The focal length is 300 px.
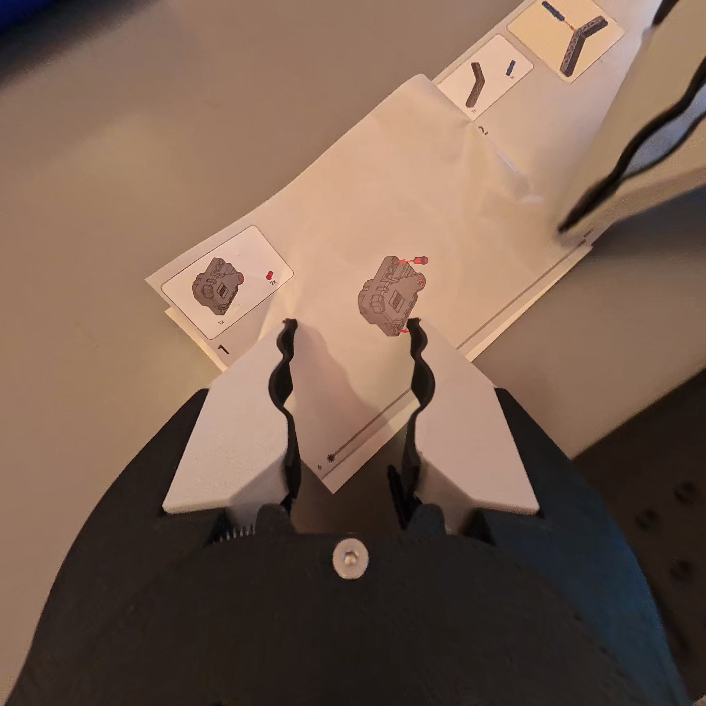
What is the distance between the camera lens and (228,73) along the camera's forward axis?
0.169m

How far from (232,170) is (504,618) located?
203 millimetres

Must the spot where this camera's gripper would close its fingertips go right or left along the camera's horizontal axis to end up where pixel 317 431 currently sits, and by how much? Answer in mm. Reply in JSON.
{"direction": "left", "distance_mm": 18}

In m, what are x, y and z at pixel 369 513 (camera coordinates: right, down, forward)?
(0.008, 0.079, 0.145)

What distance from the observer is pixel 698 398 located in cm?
14.4

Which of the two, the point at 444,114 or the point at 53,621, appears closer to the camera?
the point at 53,621

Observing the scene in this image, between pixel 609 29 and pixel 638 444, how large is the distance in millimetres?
236

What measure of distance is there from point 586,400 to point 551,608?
14.3cm

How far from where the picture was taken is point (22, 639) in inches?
5.37

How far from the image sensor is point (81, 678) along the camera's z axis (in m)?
0.038

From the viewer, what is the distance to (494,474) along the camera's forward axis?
66 mm

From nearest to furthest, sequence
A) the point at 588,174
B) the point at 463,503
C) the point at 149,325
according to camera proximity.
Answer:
the point at 463,503 → the point at 588,174 → the point at 149,325

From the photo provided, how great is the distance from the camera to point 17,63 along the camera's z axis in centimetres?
16.7

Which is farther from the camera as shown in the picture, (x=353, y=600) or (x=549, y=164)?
(x=549, y=164)

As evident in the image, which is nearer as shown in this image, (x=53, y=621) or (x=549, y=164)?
(x=53, y=621)

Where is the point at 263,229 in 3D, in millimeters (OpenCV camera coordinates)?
(-48, -67, 160)

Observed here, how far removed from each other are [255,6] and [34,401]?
25.0cm

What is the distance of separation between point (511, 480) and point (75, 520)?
7.59 inches

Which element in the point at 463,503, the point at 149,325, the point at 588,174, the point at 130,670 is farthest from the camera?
the point at 149,325

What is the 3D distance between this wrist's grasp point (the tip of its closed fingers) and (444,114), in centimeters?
13.1

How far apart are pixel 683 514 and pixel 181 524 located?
0.194m

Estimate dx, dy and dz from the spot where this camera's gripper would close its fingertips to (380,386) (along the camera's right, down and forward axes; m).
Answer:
(0.014, 0.033, 0.000)

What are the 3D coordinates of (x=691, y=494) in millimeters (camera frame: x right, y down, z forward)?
(148, 62, 130)

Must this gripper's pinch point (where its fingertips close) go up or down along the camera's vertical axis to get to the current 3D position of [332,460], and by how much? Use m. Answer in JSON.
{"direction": "down", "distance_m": 0.069}

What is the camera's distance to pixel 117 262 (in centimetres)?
15.6

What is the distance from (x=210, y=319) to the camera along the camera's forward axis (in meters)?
0.154

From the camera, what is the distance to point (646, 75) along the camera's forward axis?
104 millimetres
